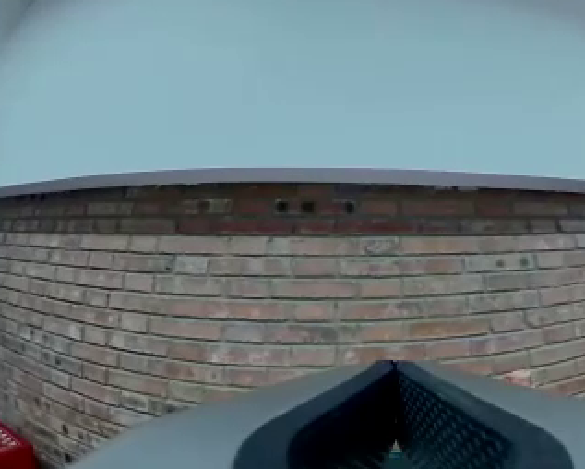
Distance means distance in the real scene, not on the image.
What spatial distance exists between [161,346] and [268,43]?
1013 mm

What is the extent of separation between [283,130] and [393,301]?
569 mm

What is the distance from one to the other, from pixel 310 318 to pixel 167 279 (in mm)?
466

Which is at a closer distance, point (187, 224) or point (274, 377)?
point (274, 377)

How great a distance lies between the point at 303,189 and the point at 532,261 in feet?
2.526

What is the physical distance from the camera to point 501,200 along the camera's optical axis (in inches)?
28.20

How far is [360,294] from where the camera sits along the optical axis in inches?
29.71

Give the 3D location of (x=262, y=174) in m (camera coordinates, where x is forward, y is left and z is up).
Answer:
(0.791, 0.084, 0.163)

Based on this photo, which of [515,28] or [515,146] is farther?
[515,28]

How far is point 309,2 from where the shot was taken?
918 mm

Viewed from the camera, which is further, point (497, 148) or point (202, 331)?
point (202, 331)

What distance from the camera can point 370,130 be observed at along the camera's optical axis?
0.718 metres

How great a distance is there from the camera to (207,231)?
0.909 metres

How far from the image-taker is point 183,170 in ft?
2.690

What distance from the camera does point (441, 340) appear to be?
0.669m

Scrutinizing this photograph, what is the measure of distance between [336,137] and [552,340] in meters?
0.911

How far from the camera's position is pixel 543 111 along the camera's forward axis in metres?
0.616

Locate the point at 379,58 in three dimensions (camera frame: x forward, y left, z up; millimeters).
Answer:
(780, -240, 575)

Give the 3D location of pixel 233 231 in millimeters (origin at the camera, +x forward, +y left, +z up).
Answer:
(888, 178, 8)

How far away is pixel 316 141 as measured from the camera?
2.432ft

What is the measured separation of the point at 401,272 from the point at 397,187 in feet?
0.874
